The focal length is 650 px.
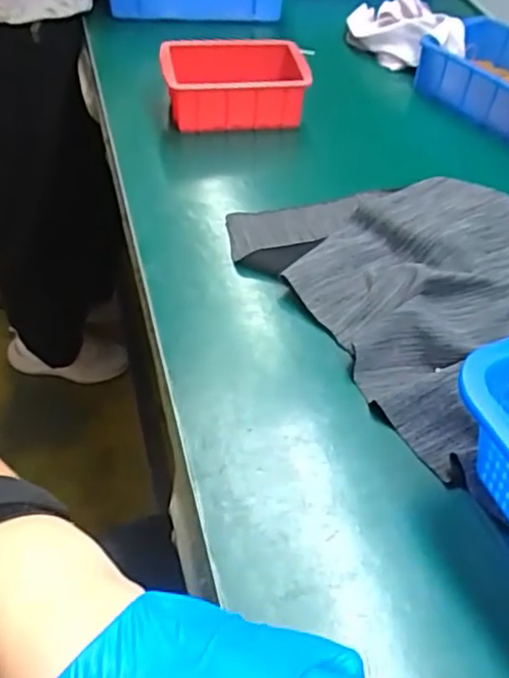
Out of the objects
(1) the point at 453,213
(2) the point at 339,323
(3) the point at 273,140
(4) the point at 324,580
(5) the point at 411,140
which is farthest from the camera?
(5) the point at 411,140

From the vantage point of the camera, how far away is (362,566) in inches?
15.27

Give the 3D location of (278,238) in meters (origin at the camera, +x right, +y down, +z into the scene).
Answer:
(0.022, -0.087, 0.571)

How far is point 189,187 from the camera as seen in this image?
0.665m

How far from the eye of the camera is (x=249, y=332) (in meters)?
0.511

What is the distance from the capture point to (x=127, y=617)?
235 millimetres

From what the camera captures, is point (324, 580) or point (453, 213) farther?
point (453, 213)

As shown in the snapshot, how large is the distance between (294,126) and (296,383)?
35.3 centimetres

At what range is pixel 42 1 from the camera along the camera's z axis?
0.806m

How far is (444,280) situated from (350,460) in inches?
6.75

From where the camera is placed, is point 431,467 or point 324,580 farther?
point 431,467

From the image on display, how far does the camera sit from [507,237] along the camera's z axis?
56.7 cm

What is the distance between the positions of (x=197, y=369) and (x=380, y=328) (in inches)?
5.54

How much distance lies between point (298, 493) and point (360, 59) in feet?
2.117

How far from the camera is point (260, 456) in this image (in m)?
0.436

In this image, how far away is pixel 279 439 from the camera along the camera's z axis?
0.445 metres

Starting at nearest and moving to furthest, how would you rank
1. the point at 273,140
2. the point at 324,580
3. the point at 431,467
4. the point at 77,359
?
the point at 324,580 < the point at 431,467 < the point at 273,140 < the point at 77,359

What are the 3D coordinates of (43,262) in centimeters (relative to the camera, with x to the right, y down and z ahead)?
(-49.1, -17.8, 157.6)

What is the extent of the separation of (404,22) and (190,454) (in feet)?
2.080

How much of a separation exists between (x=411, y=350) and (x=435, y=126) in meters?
0.395

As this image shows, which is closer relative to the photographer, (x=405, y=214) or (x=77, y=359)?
(x=405, y=214)

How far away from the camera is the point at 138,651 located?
222mm

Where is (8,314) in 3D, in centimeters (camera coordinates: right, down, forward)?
(-58.7, -5.7, 160.9)
